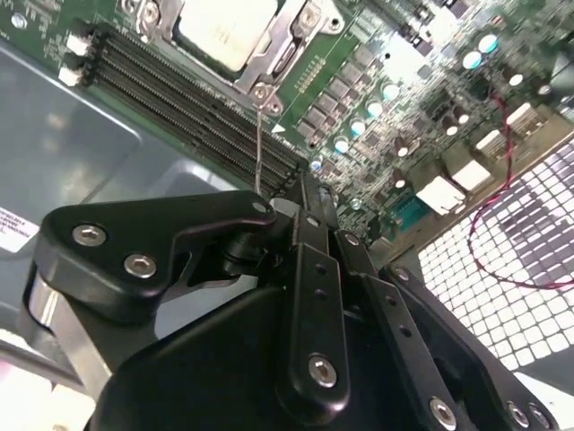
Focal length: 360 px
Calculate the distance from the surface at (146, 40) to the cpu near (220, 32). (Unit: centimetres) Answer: 4.4 cm
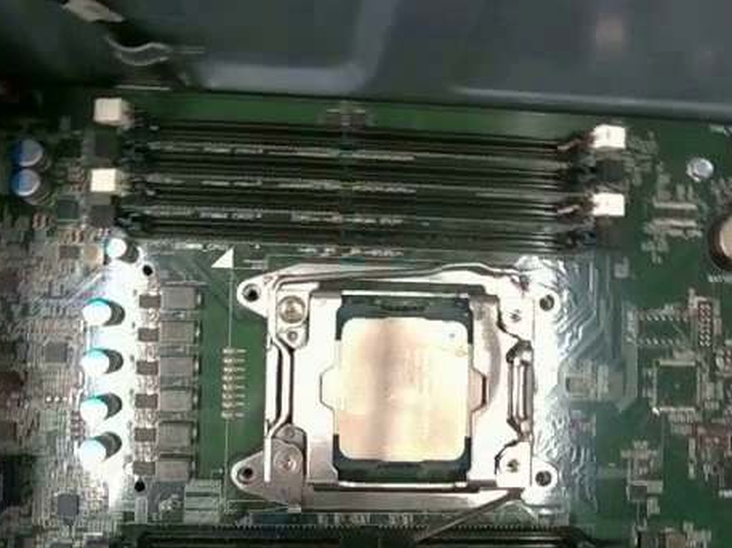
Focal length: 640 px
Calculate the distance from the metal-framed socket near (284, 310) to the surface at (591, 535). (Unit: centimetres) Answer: 12.4 cm
